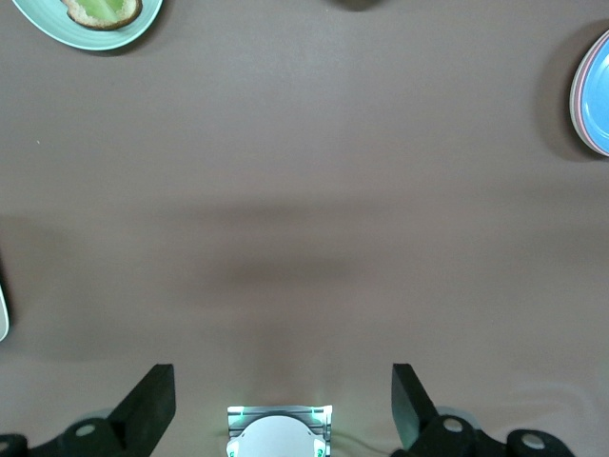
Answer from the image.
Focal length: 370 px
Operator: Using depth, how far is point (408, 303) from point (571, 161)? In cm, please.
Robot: It's about 33.9 cm.
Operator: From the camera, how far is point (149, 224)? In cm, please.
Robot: I'd estimate 56.8 cm.
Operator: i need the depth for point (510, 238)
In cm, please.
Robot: Close to 60.6 cm.
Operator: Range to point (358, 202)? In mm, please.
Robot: I'd say 573 mm.
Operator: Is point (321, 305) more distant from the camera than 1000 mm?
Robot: no
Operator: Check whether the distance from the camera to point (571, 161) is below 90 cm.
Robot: yes
